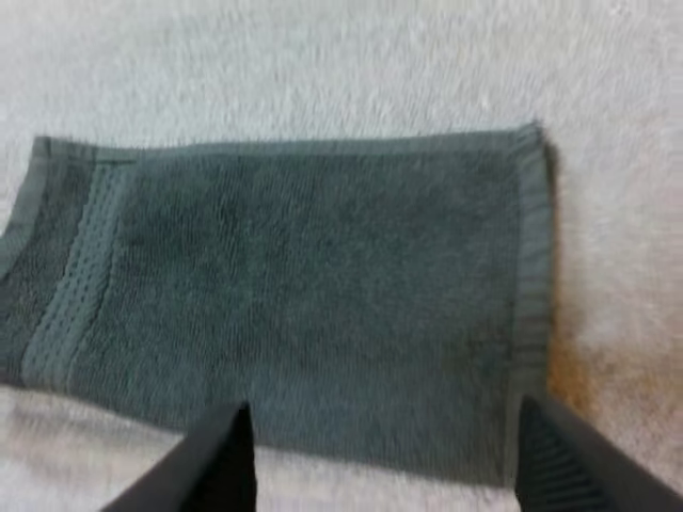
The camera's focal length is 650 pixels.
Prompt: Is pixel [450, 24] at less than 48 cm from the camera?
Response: Yes

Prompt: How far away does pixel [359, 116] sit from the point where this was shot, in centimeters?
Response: 31.0 cm

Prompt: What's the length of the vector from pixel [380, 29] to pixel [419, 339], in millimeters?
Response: 147 mm

